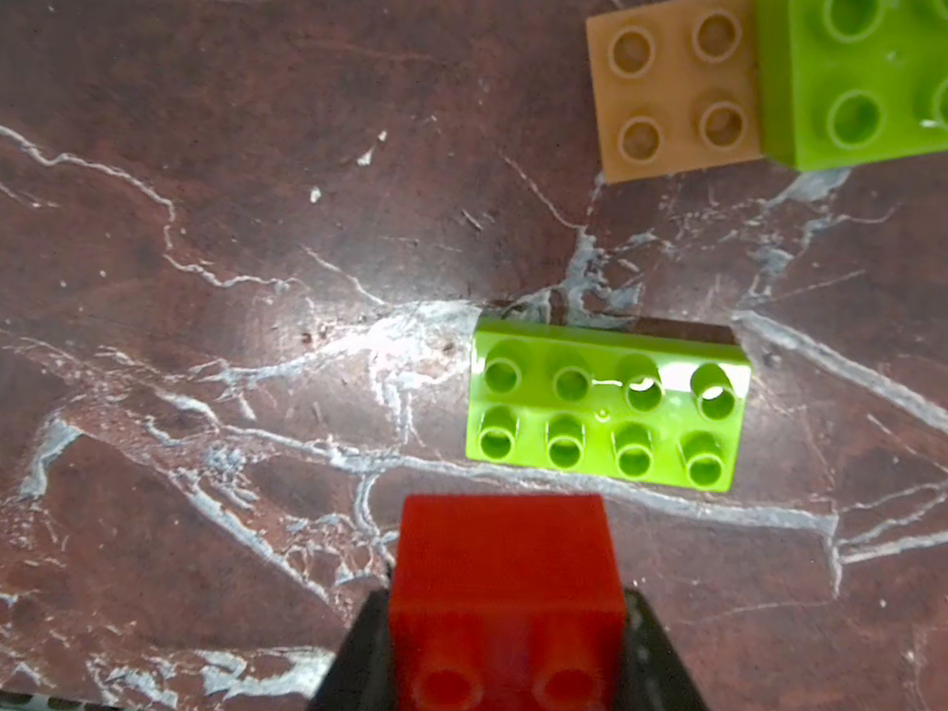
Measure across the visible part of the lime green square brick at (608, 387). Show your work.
Physical size: about 3.3 cm
Edge pixels: (599, 475), (615, 333)
Size in pixels = sqrt((615 - 599)^2 + (475 - 333)^2) = 143 px
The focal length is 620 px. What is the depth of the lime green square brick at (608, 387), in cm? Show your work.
Depth = focal length * physical size / size in pixels = 620 * 3.3 / 143 = 14.3 cm
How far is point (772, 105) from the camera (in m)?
0.116
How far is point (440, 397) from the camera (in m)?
0.160
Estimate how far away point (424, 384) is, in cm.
15.9
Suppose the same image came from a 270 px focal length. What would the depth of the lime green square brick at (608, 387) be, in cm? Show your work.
Depth = focal length * physical size / size in pixels = 270 * 3.3 / 143 = 6.2 cm
